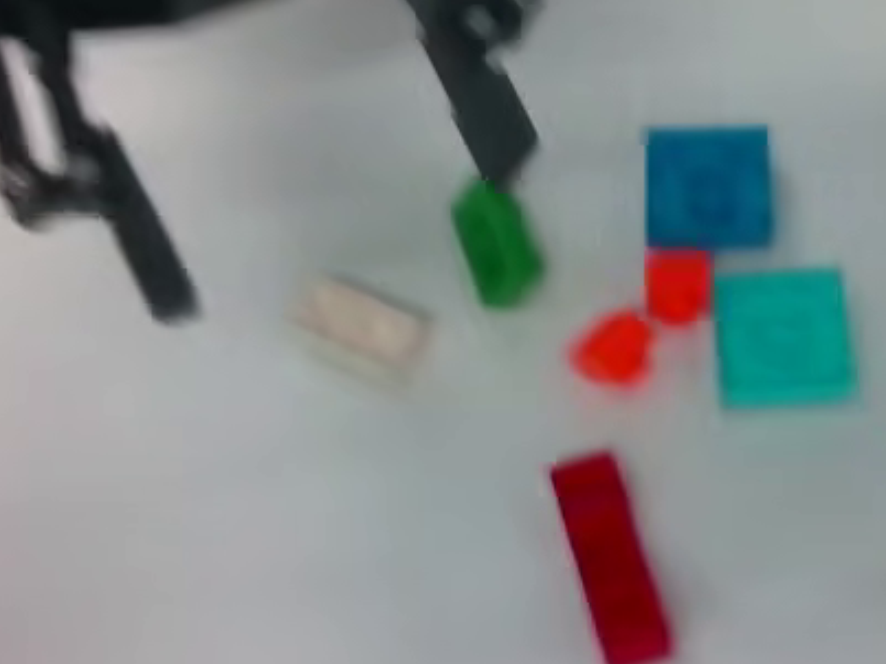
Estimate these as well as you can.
Question: If you ran np.fliplr on the photo, which side would the blue block at column 706, row 172 appear on, left or right?
Answer: left

Question: Seen from the camera, in which direction would pushing the small green block at column 500, row 253 sideways never bring it nearer to the blue block at column 706, row 172: right or left?
Answer: left

